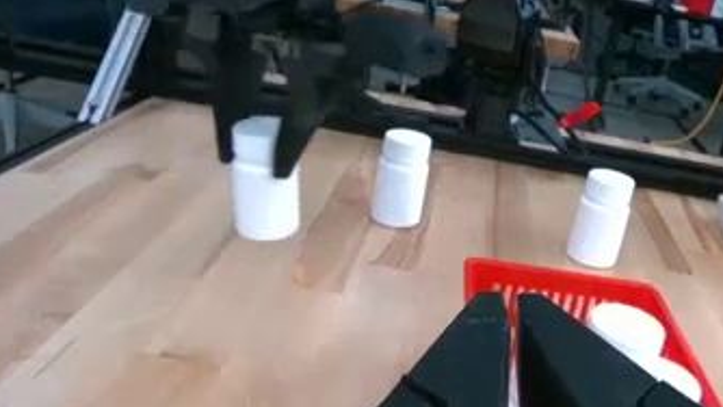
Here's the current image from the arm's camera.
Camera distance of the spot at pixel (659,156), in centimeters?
75.4 centimeters

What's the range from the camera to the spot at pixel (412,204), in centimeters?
55.8 centimeters

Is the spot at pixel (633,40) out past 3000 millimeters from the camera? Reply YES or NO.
YES

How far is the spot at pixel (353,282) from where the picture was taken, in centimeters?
47.3 centimeters

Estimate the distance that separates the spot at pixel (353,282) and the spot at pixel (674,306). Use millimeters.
233 millimeters

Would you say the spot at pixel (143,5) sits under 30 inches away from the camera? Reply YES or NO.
YES

